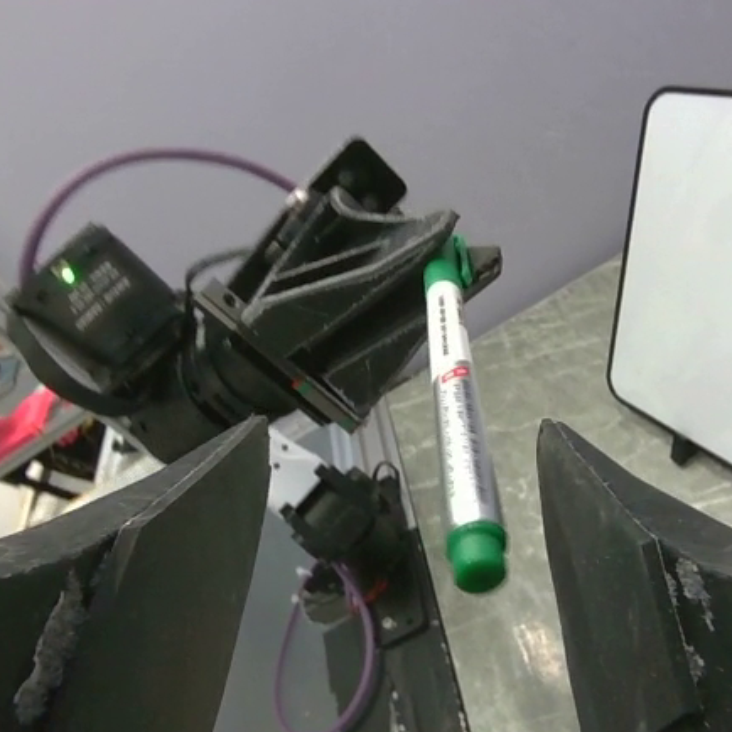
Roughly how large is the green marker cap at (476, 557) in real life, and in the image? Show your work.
Physical size ≈ 1.1 cm
Opposite edges: (476, 522), (476, 592)
Apparent size = 592 − 522 = 70 px
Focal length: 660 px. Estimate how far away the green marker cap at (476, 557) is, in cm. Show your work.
Depth = focal length × physical size ÷ apparent size = 660 × 1.1 ÷ 70 = 10.4 cm
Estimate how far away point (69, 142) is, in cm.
69.3
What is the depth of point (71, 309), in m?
0.294
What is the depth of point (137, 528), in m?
0.086
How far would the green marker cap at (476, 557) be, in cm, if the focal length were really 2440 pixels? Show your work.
Depth = focal length × physical size ÷ apparent size = 2440 × 1.1 ÷ 70 = 38.3 cm
